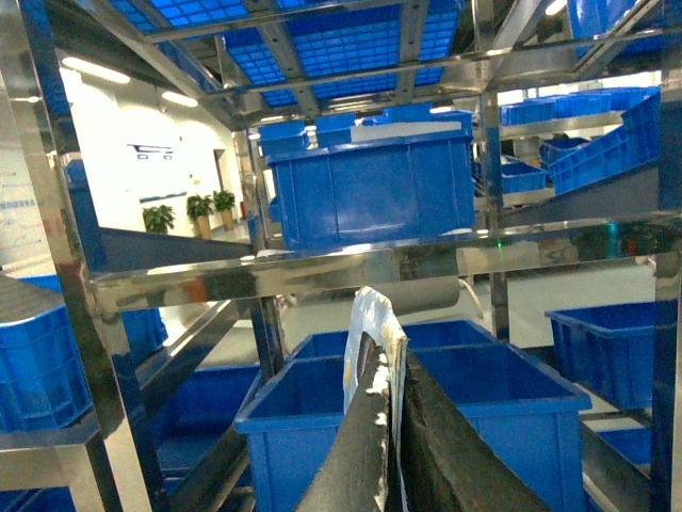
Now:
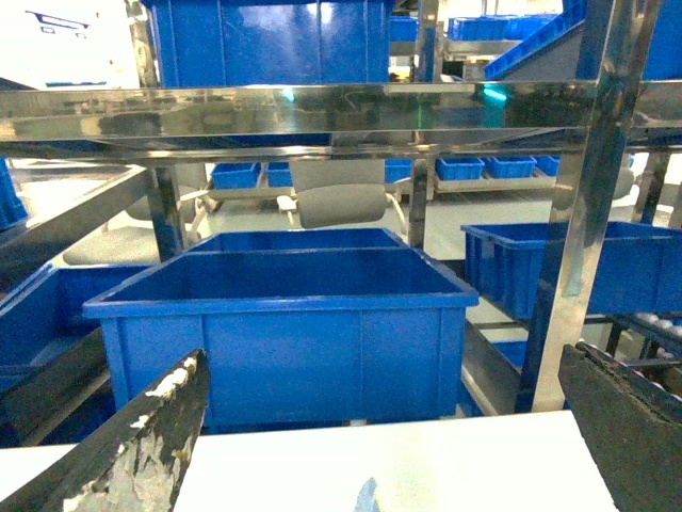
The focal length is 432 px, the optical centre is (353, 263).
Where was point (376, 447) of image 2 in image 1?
out of view
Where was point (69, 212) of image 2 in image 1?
[200, 332]
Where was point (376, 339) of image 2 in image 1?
[496, 446]
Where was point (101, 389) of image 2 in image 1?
[229, 495]
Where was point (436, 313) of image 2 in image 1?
[551, 417]
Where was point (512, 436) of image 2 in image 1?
out of view
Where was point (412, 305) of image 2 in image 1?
[528, 412]
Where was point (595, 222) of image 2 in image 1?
out of view
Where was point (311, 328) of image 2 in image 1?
hidden
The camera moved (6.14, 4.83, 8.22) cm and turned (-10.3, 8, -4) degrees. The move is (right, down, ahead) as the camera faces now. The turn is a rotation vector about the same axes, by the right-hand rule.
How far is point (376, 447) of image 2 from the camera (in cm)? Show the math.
In image 1: out of view, so can't triangulate
Estimated depth ~ 44.4 cm
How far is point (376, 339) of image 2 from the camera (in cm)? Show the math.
In image 1: (496, 446)
Lens distortion: small
Without the rotation = (496, 446) rotated by (10.3, -8, 4) degrees = (416, 362)
Disparity in x = 416 - 376 = 40 px
Pixels from centre = 416 - 353 = 63 px
Depth = (focal length * move right - pixels from centre * move ahead) / disparity = (432 * 6.14 - 63 * 8.22) / 40 = (2652.48 - 517.86) / 40 = 2134.62 / 40 = 53.4 cm
